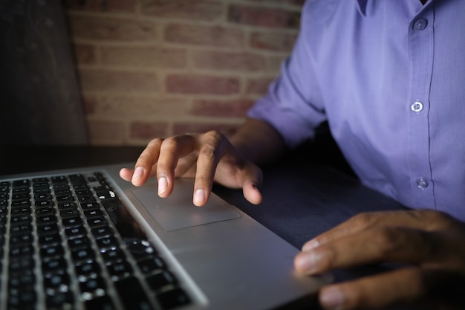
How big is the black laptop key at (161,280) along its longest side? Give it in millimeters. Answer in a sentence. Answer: Along its longest axis, the black laptop key at (161,280) measures 18 mm.
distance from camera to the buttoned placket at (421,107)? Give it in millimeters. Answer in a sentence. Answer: From the lens, the buttoned placket at (421,107) is about 443 mm away.
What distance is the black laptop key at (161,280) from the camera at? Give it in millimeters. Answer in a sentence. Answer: In this image, the depth of the black laptop key at (161,280) is roughly 271 mm.
